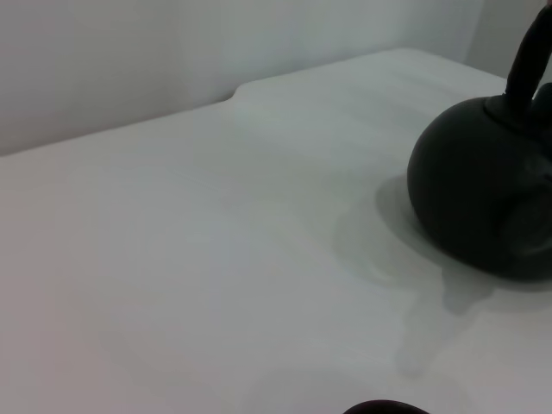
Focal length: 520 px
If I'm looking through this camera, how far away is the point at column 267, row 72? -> Approximately 58.4 centimeters.
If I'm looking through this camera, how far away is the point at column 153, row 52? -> Approximately 45.2 centimeters.
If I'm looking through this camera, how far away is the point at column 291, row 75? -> Approximately 60.8 centimeters.
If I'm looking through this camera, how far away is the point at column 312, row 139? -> Approximately 46.5 centimeters.
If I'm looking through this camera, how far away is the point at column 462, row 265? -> Approximately 33.2 centimeters.
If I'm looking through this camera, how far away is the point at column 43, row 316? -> Approximately 24.6 centimeters.
